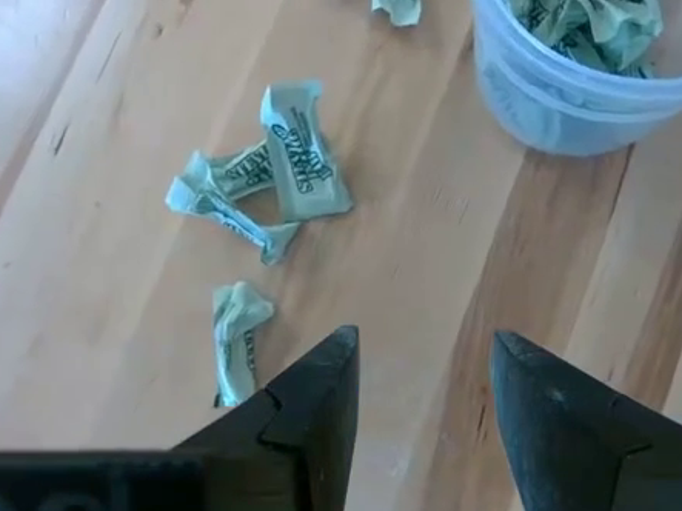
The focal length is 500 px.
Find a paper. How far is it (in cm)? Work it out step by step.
Pixel: (313, 194)
Edge pixels: (289, 83), (318, 217)
Apparent span = √((318 - 289)² + (217 - 83)²) = 137 px
Actual span ≈ 5.7 cm
Distance from the camera = focal length × actual span / apparent span = 500 × 5.7 / 137 = 20.8 cm
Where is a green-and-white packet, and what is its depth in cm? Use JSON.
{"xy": [402, 13], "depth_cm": 22.8}
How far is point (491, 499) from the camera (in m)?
0.202
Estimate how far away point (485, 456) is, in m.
0.205
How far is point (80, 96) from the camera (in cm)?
24.3
